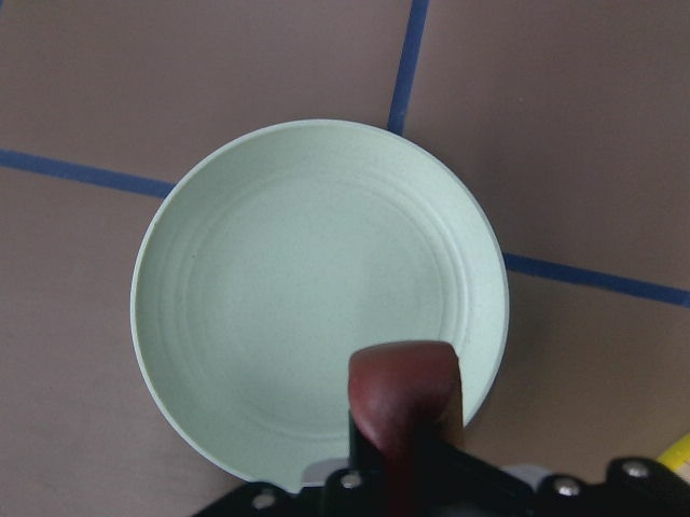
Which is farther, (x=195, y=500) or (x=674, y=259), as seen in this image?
(x=674, y=259)

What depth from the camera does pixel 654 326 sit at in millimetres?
303

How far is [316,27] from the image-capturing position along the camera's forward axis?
296 millimetres

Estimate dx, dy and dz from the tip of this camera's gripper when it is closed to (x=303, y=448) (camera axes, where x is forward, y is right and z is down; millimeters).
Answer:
(115, -37, 47)

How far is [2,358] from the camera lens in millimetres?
281

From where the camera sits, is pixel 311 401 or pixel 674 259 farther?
pixel 674 259

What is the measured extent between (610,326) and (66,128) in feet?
1.120

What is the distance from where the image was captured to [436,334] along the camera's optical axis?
11.29 inches

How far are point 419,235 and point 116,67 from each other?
0.201 metres

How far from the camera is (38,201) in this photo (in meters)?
0.284

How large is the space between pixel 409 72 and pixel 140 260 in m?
0.186

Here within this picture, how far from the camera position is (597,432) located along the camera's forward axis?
29.8cm

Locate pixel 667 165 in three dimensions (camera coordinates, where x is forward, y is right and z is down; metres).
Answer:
(0.306, 0.196, -0.057)

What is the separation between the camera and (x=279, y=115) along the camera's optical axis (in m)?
0.293

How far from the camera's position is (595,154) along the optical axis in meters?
0.303

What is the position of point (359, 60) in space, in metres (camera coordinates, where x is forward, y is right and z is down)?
(0.296, 0.006, -0.117)

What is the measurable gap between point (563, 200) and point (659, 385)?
126 millimetres

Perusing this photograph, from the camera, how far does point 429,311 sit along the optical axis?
0.946 feet

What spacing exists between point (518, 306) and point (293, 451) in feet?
0.507

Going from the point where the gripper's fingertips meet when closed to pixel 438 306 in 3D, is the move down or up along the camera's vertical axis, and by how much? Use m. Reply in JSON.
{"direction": "up", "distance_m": 0.030}

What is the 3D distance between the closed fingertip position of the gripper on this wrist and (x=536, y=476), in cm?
5.4

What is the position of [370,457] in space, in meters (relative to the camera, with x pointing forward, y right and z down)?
(0.128, 0.005, 0.051)

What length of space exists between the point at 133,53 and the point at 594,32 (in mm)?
277

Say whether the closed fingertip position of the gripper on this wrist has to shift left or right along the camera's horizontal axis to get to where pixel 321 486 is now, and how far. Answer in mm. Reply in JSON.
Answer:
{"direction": "left", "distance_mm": 19}
